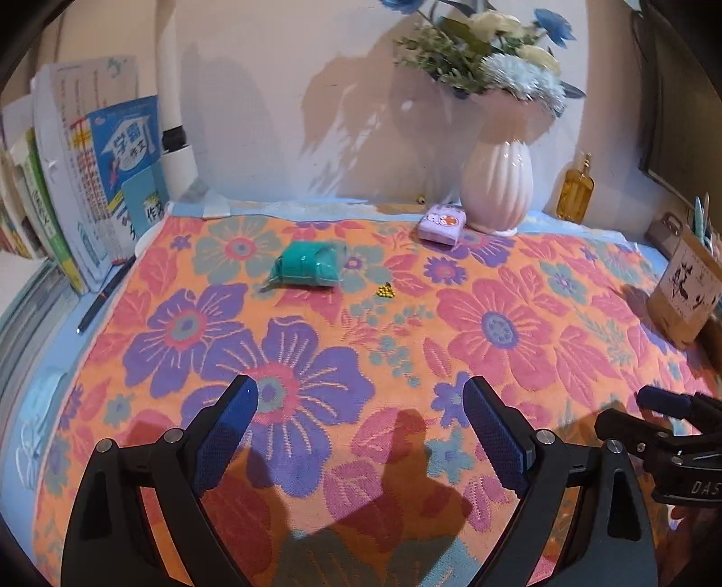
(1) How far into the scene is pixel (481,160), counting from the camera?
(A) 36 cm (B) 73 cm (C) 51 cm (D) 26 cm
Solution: D
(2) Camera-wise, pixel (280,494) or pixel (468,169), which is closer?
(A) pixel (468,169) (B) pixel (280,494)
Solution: B
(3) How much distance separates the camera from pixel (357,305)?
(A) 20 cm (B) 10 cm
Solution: A
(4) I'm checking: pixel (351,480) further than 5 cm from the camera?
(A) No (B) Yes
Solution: B
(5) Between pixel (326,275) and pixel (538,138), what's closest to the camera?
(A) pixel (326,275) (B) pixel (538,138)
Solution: A
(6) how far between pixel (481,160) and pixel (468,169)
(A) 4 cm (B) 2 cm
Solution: B
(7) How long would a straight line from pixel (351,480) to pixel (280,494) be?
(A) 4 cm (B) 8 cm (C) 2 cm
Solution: A
